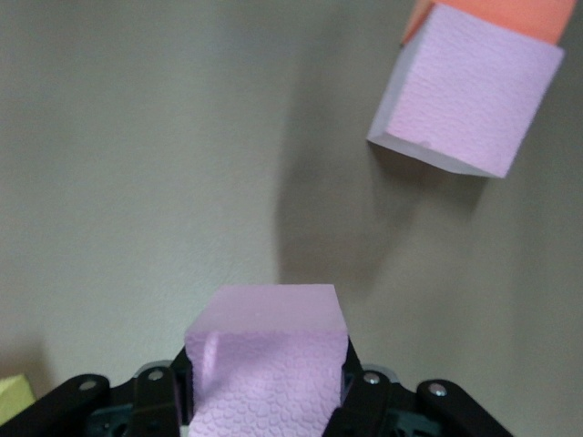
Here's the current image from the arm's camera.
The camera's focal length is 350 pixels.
| nearest to cam (pixel [550, 148]|pixel [422, 143]) | pixel [422, 143] |
| pixel [241, 407] or pixel [319, 45] in front | pixel [241, 407] |
| range pixel [272, 248] to pixel [319, 45] | 0.131 m |
| lens-to-pixel [443, 166] distance | 0.199 m |
| sensor-to-pixel [272, 248] distance | 0.237 m |
| distance camera to pixel [56, 382] | 0.267 m |
